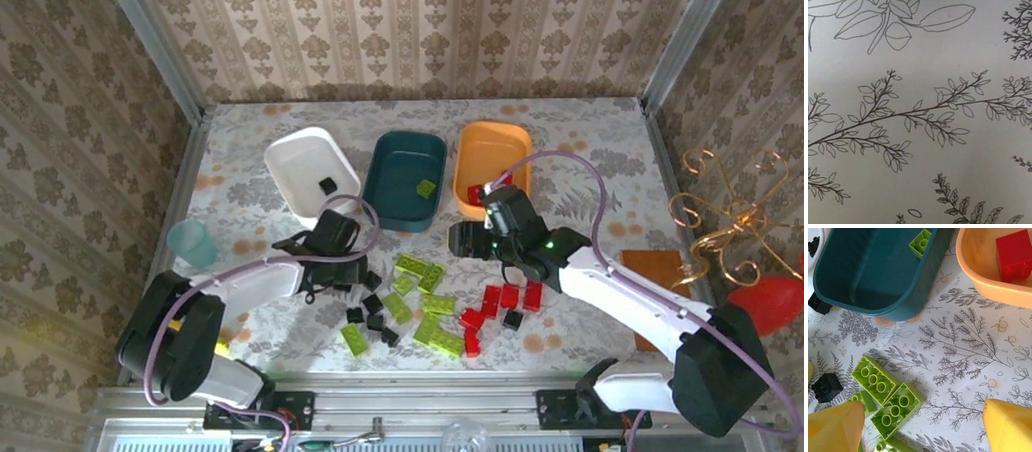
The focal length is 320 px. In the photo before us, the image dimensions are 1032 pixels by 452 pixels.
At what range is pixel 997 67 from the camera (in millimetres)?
116

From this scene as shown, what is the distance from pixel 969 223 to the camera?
0.110m

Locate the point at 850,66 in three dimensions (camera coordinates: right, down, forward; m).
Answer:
(-0.024, -0.015, 0.114)

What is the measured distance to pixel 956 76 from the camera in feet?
0.378

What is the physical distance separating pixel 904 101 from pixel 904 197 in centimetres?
3.4

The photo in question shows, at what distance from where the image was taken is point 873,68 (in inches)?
4.50

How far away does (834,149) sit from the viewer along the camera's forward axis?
4.38 inches

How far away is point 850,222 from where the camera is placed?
109mm

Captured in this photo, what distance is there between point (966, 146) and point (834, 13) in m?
0.066

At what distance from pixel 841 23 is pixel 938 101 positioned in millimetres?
43

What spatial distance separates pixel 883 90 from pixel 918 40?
0.070ft

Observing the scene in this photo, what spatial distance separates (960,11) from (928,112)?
0.038 m

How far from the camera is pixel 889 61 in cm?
11.5

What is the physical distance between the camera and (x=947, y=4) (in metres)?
0.117

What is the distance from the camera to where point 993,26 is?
0.117 meters

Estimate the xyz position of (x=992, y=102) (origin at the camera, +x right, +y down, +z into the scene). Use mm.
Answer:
(26, -3, 115)

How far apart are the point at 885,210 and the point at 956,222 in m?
0.025

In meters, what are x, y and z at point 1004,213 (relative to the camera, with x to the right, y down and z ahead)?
(0.030, 0.037, 0.111)
